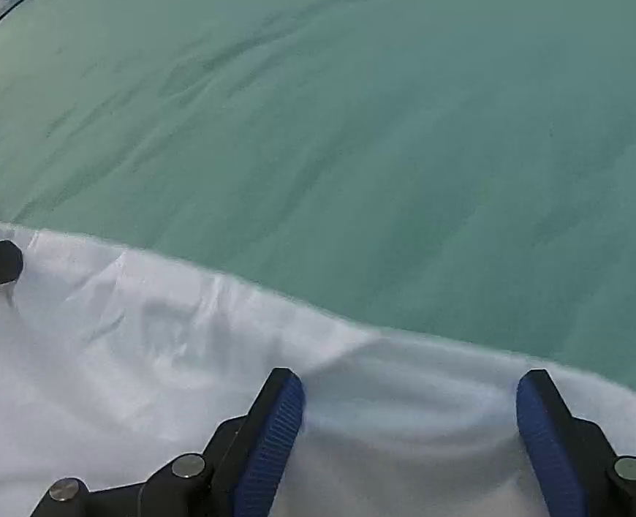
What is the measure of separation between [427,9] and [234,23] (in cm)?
11.1

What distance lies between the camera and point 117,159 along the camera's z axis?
7.93 inches

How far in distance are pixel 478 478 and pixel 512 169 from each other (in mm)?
103

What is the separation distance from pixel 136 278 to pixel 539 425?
142 millimetres

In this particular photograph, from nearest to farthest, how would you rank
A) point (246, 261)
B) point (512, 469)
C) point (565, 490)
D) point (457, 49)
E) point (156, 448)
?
point (565, 490)
point (512, 469)
point (156, 448)
point (246, 261)
point (457, 49)

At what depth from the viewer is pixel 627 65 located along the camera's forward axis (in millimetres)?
155

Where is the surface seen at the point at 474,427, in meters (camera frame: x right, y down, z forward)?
(0.040, 0.045, 0.107)

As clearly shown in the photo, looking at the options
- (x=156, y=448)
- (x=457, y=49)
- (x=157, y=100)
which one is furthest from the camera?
(x=157, y=100)

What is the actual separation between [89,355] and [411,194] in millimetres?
131

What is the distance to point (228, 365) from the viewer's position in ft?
0.442

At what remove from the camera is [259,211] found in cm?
16.1

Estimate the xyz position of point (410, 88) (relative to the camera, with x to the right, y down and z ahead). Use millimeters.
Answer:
(36, -71, 174)

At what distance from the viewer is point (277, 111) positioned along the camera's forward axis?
0.185 m

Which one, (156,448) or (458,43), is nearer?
(156,448)

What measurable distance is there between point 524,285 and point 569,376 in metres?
0.031

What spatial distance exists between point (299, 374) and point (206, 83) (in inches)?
6.11

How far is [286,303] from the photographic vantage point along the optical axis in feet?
0.460

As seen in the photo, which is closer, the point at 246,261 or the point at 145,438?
the point at 145,438

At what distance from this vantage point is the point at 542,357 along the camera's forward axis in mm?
112

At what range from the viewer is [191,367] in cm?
13.8

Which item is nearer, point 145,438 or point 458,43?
point 145,438

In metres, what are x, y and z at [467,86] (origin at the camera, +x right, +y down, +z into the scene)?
(0.059, -0.071, 0.167)

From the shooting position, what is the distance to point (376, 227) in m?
0.146
